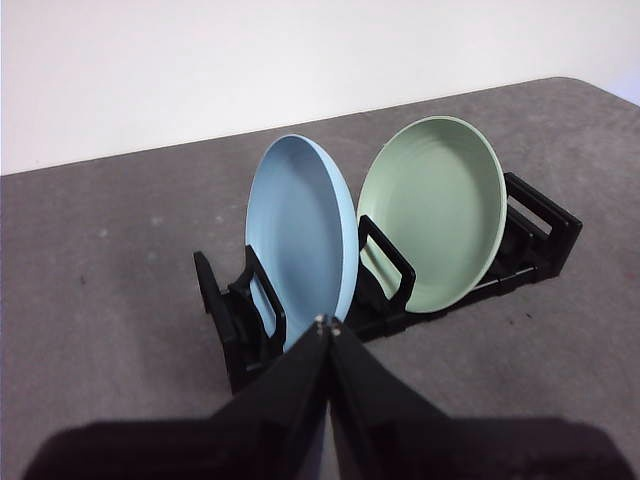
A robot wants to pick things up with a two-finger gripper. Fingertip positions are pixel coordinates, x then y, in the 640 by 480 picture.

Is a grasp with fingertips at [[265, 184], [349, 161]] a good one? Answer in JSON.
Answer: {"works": true}

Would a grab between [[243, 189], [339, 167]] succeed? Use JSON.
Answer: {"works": true}

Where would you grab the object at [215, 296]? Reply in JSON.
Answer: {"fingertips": [[239, 190], [343, 168]]}

